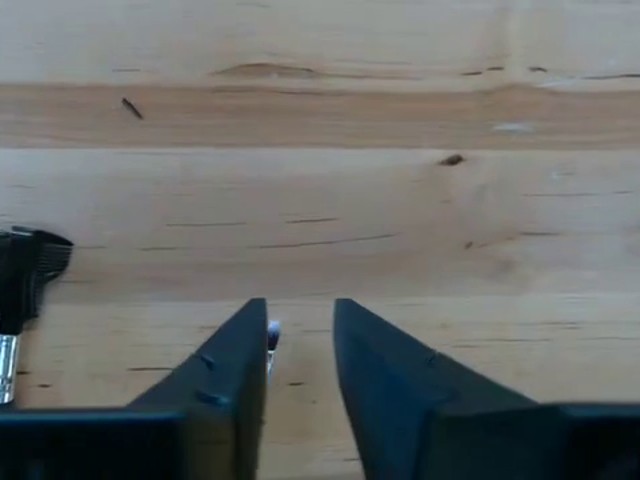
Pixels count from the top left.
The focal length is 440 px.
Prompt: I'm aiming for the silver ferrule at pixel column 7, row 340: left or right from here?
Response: Left.

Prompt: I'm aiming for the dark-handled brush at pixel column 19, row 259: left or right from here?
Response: Left.

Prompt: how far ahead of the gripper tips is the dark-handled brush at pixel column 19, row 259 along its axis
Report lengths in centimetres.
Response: 1.3cm.

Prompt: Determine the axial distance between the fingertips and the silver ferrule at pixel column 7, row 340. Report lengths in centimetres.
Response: 0.9cm.

